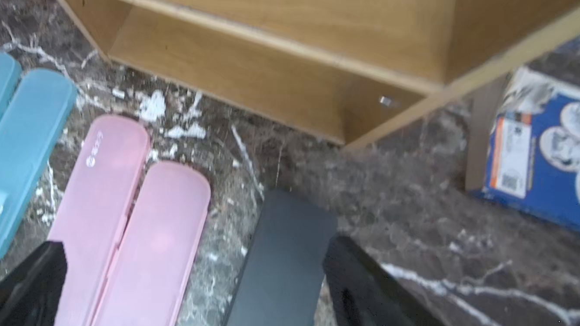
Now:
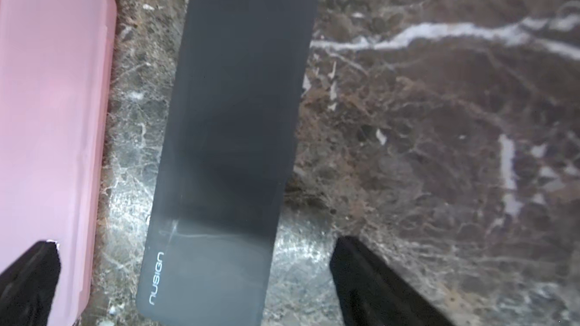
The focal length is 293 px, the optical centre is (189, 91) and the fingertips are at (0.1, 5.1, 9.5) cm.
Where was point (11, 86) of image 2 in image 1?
[140, 231]
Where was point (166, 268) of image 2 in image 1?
out of view
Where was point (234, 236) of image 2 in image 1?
out of view
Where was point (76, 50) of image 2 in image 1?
[187, 220]
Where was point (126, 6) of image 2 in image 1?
[217, 196]
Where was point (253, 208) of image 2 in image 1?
out of view
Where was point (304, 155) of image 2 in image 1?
out of view
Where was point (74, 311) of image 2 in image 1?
out of view
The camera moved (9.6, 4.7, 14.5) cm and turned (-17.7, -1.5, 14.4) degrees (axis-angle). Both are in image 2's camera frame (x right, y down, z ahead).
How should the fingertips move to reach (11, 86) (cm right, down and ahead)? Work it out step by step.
Match in image 1: (140, 231)
Lens distortion: small
With the camera's turn undone = (140, 231) rotated by (17.7, 1.5, -14.4) degrees = (174, 138)
Shift in x = 174 - 11 = 163 px
Pixels from centre = 174 - 189 = -15 px
Depth = (focal length * move right - pixels from centre * move ahead) / shift = (293 * 9.6 - (-15) * 14.5) / 163 = (2812.8 - (-217.5)) / 163 = 3030.3 / 163 = 18.6 cm
Right of the camera = (x - centre x) * depth / focal length = (11 - 189) * 18.6 / 293 = -11.3 cm
Down from the camera = (y - centre y) * depth / focal length = (86 - 91) * 18.6 / 293 = -0.3 cm
Offset = (right, down, depth) - fingertips = (-11.3, -0.3, 18.6) - (0.1, 5.1, 9.5) = (-11.4, -5.4, 9.1) cm
Would closing now pinch that exact spot? no
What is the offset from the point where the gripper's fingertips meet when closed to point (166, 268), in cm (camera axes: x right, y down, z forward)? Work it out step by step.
Match in image 1: out of view, so can't triangulate
Estimated depth ~ 16.0 cm
Right of the camera ~ -1.2 cm
Down from the camera ~ 9.0 cm
Offset = (right, down, depth) - fingertips = (-1.2, 9.0, 16.0) - (0.1, 5.1, 9.5) = (-1.3, 3.9, 6.5) cm
Would closing now pinch that exact spot? no
